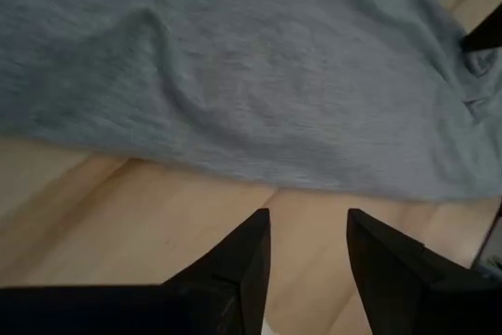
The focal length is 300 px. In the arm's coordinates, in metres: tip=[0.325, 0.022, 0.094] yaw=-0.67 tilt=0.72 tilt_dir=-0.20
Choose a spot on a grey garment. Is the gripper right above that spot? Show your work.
Grey garment: pixel (319, 93)
Where the gripper would land: (203, 194)
Error right in the picture ≈ 0.094 m
Error up in the picture ≈ 0.073 m
Picture right, in the arm's axes = (cos(yaw), sin(yaw)) = (cos(-0.67), sin(-0.67)) = (0.784, -0.621)
Picture up, in the arm's axes = (-sin(yaw), cos(yaw)) = (0.621, 0.784)
Move = error right × picture right + error up × picture up = 0.094 × (0.784, -0.621) + 0.073 × (0.621, 0.784) = (0.119, -0.001) m
Target = tip + move = (0.325, 0.022) + (0.119, -0.001) = (0.444, 0.021) m
Length of the move = √(0.119² + (-0.001)²) = 0.119 m
Lined up (within 0.02 m)? 0.119 ≥ 0.02, so no
